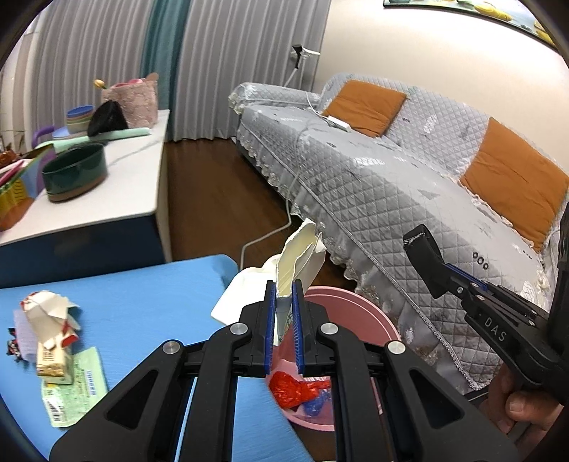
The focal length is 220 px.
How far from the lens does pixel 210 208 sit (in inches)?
40.57

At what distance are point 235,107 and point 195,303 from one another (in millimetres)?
1566

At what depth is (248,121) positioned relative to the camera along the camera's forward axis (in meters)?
1.329

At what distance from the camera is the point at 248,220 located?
1003 mm

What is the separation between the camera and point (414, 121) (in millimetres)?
987

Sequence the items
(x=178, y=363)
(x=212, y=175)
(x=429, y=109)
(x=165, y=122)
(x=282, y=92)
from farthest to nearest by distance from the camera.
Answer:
(x=282, y=92) > (x=212, y=175) > (x=429, y=109) > (x=165, y=122) > (x=178, y=363)

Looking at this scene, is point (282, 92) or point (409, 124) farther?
point (282, 92)

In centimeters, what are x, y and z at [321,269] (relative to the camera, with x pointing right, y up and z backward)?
(14.1, -14.4, -82.3)

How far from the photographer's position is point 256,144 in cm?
124.6

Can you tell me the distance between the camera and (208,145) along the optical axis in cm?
182.3

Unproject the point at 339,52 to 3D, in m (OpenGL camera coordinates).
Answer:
(0.514, 1.689, -1.496)

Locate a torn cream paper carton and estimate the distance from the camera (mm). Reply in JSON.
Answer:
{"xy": [297, 256], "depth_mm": 140}

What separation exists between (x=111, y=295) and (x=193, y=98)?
1.999 m

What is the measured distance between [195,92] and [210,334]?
207.9 cm

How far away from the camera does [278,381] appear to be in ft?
1.298

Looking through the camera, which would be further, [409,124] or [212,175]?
[212,175]

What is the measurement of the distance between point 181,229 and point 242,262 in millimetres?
328

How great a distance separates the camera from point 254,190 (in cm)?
124.4

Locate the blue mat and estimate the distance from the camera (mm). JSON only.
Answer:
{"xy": [142, 291], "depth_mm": 261}

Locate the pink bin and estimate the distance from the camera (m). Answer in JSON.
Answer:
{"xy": [355, 312], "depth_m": 0.380}
